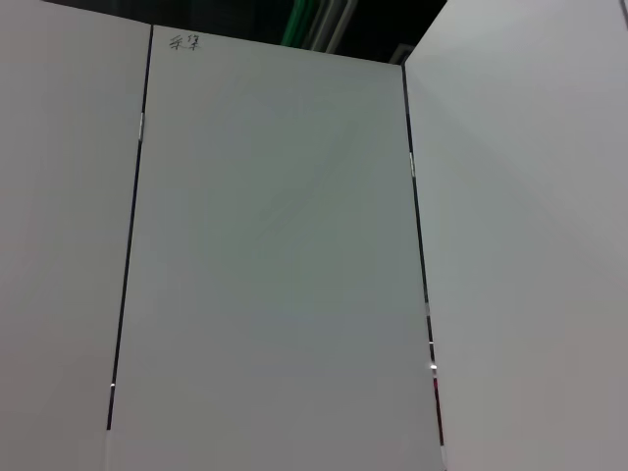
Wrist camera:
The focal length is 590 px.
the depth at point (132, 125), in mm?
758 mm
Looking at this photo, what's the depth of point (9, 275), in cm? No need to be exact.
65 cm
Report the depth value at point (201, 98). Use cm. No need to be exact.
80 cm
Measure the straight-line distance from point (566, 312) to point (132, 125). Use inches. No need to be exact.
22 in
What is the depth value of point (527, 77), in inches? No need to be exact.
25 in
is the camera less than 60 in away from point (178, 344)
Yes
